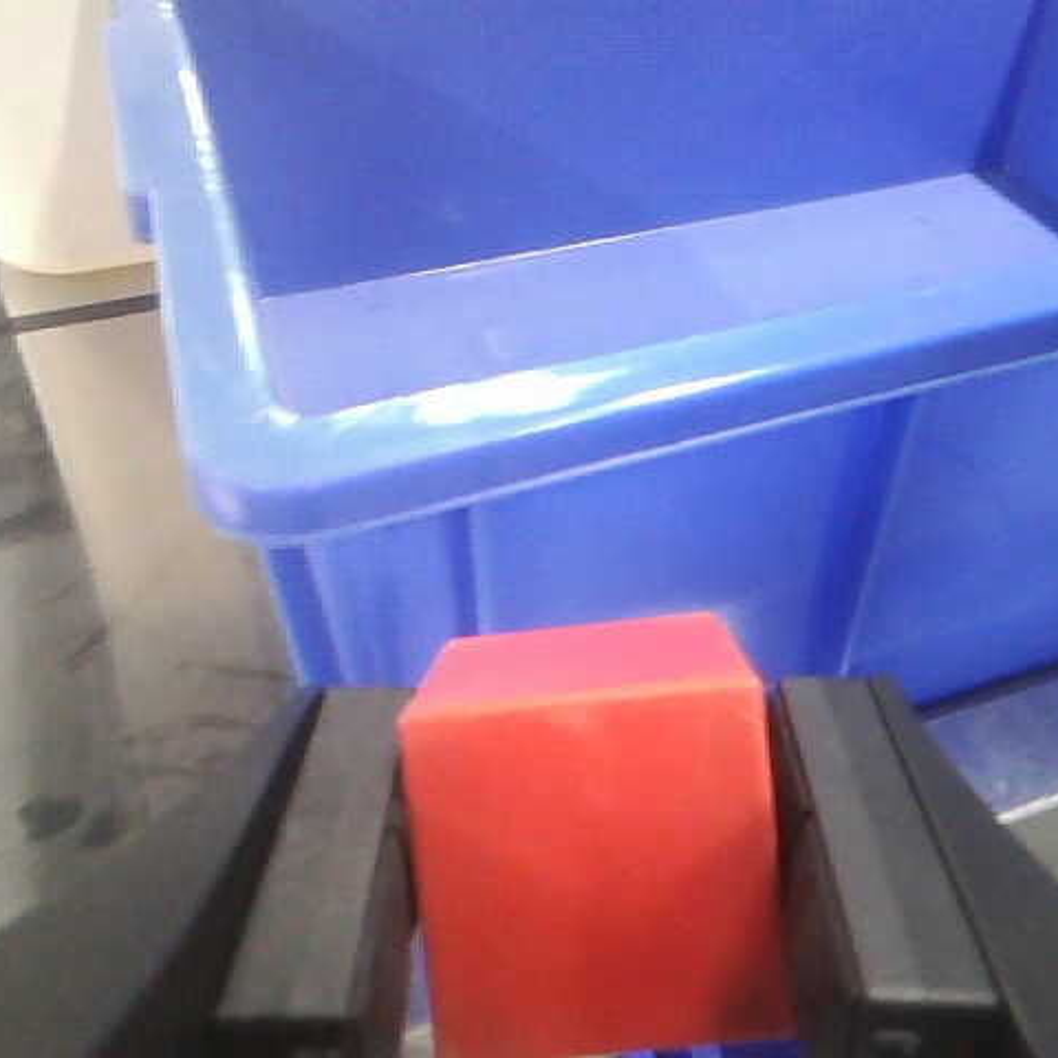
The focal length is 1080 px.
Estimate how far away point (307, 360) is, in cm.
48.7
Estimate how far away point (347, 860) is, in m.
0.089
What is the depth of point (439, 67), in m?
0.482
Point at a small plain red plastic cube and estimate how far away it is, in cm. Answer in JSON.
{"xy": [589, 781], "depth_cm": 9.9}
